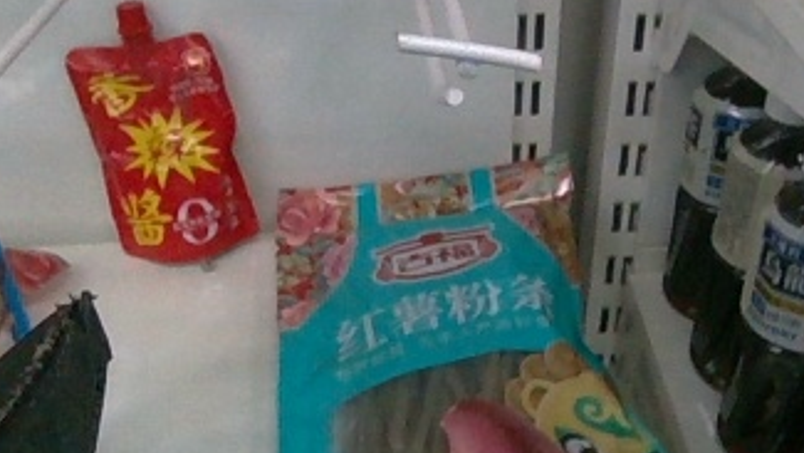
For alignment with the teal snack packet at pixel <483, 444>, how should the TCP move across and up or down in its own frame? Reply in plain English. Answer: Go 2.3 centimetres right and 29.7 centimetres down.
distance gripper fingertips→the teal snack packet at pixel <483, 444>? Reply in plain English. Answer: Close to 38.9 centimetres.
